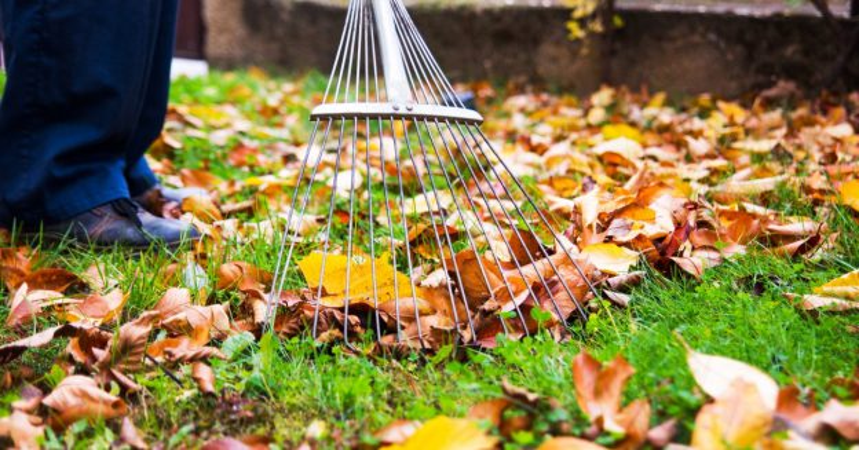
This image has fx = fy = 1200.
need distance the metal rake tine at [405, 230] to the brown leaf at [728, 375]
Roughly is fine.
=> 0.4 m
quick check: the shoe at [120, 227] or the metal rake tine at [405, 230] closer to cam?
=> The metal rake tine
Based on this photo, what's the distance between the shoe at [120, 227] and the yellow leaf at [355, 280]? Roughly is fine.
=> 0.4 m
